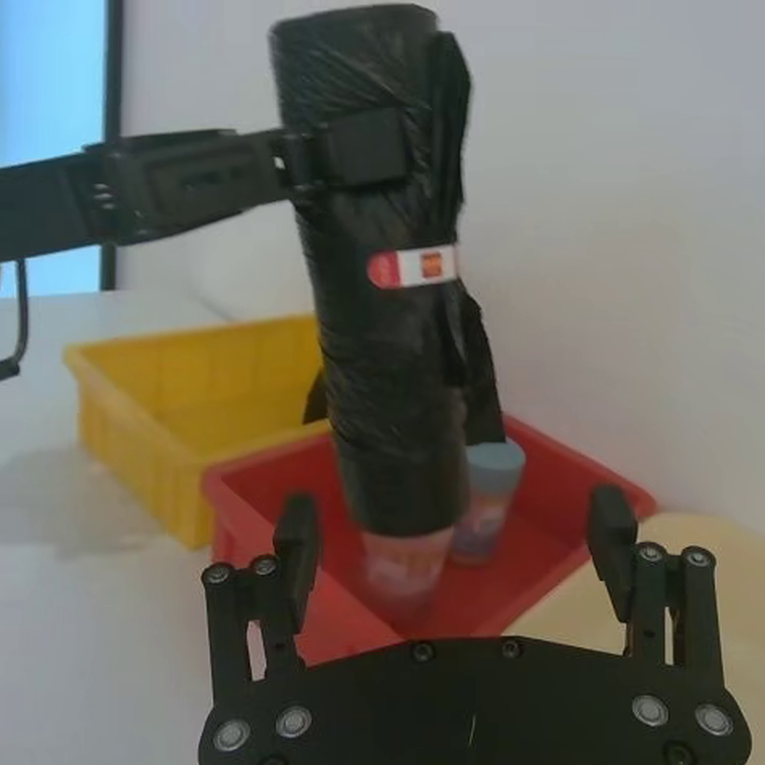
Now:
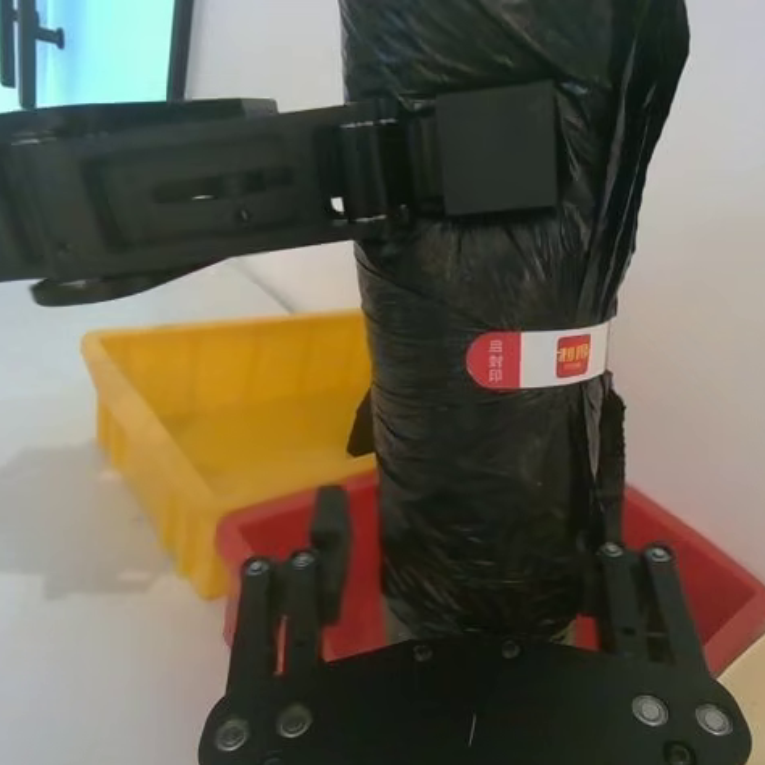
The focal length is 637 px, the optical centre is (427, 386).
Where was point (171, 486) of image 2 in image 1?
[157, 454]
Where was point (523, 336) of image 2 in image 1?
[399, 253]
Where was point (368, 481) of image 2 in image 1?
[325, 438]
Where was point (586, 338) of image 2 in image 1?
[438, 254]
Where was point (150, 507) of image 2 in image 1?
[136, 485]
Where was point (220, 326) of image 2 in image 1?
[180, 334]
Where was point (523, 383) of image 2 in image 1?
[403, 282]
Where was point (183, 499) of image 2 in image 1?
[168, 463]
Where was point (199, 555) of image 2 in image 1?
[184, 513]
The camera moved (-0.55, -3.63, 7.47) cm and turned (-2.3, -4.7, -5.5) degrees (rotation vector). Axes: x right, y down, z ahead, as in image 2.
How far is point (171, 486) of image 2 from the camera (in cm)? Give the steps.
Match in image 1: (157, 454)
Lens distortion: small
Without the rotation = (157, 454) rotated by (2.3, 4.7, 5.5) degrees = (213, 404)
Parallax in y = 404 - 486 = -82 px
Pixels from centre = 404 - 386 = 18 px
Depth = (focal length × move down - pixels from centre × move ahead) / parallax = (637 × (-3.63) - 18 × 7.47) / (-82) = (-2312.31 - 134.46) / (-82) = -2446.77 / (-82) = 29.8 cm
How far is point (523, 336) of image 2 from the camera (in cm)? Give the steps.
Match in image 1: (399, 253)
Lens distortion: small
Without the rotation = (399, 253) rotated by (2.3, 4.7, 5.5) degrees = (465, 226)
Parallax in y = 226 - 336 = -110 px
Pixels from centre = 226 - 386 = -160 px
Depth = (focal length × move down - pixels from centre × move ahead) / parallax = (637 × (-3.63) - (-160) × 7.47) / (-110) = (-2312.31 - (-1195.2)) / (-110) = -1117.11 / (-110) = 10.2 cm
